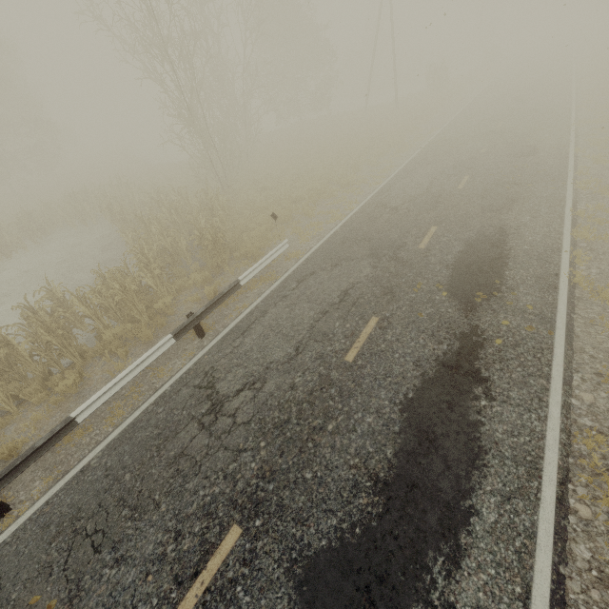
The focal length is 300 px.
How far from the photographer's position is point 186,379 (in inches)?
288

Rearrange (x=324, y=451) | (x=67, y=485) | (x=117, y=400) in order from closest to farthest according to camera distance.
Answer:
(x=324, y=451) < (x=67, y=485) < (x=117, y=400)

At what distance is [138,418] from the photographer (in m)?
6.68

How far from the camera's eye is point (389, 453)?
5031mm

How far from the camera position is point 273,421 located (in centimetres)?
588

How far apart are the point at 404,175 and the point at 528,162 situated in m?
5.27

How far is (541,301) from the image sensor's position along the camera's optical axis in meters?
7.13

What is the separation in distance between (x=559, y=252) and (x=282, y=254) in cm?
858

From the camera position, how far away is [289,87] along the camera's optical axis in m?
30.3

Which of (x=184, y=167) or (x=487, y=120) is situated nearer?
(x=487, y=120)

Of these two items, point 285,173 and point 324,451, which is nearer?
point 324,451

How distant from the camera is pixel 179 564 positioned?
14.3 feet

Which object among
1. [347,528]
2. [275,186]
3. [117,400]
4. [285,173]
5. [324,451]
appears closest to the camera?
[347,528]

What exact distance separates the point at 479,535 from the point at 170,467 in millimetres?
4999

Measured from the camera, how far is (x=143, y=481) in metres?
5.47

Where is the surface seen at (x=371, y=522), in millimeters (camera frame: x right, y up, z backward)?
(957, -3115, -4344)

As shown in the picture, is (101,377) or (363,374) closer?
(363,374)

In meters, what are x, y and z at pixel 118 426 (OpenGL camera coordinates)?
(-4.05, -2.67, -6.64)

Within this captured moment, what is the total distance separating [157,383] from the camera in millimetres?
7559

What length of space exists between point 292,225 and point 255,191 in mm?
6181

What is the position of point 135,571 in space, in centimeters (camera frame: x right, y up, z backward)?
(-244, -386, -440)

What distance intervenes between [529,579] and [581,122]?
22.9 m
